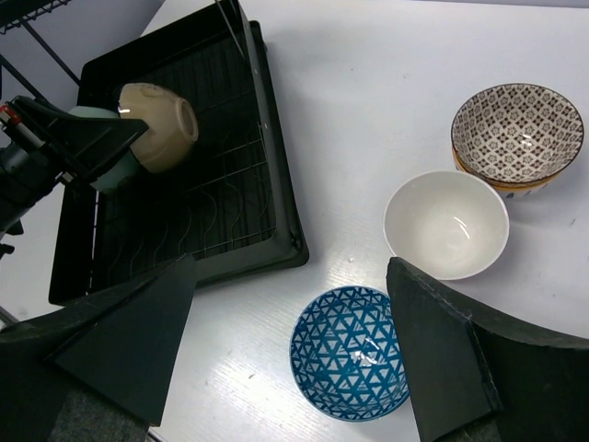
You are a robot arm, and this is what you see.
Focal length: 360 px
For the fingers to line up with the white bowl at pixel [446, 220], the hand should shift 16.5 centimeters to the right.
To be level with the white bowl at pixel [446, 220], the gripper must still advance 17.5 centimeters.
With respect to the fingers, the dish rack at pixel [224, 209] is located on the left.
